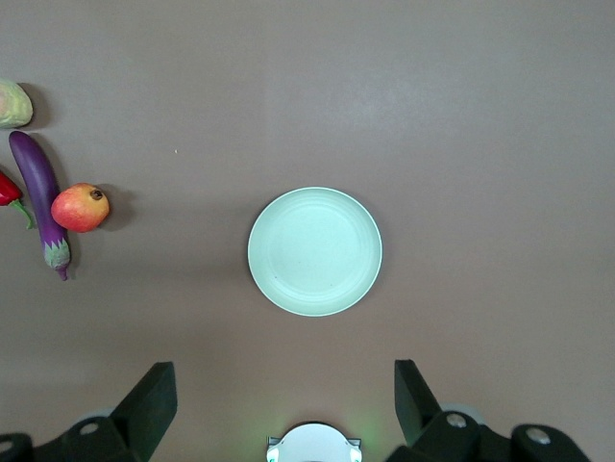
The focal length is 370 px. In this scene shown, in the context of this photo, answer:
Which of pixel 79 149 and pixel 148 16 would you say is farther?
pixel 79 149

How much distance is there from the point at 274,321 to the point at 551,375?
21.11 inches

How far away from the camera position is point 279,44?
0.573 meters

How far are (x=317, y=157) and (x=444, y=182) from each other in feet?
0.708

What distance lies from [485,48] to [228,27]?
0.400m

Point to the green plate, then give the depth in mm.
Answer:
(315, 250), 638 mm

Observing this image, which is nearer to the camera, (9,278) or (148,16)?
(148,16)

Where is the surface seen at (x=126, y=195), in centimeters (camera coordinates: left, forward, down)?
(31.0, 62.6, -6.2)

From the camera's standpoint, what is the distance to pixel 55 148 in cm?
60.9

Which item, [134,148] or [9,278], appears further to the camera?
[9,278]

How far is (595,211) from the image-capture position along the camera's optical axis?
0.630 metres

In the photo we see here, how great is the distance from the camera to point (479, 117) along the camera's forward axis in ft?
1.955

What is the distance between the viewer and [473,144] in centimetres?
60.6

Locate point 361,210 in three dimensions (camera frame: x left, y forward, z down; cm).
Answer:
(-8.6, 61.5, -3.7)

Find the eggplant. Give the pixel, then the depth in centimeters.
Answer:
(37, 192), 58.4 centimeters

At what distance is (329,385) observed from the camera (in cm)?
70.6

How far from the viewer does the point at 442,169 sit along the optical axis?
615 mm

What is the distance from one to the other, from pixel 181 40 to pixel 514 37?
20.32 inches

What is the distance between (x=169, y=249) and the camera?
25.44 inches
